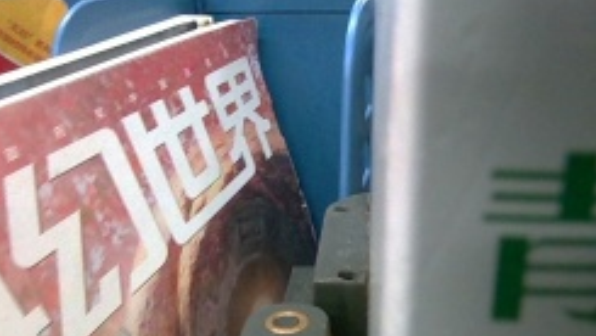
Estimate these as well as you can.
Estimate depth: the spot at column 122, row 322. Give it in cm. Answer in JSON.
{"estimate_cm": 13.7}
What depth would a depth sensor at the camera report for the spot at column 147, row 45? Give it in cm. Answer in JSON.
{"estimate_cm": 18.3}
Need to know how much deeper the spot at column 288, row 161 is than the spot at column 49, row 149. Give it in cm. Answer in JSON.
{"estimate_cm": 10.8}
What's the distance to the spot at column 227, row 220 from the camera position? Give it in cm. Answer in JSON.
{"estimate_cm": 18.4}
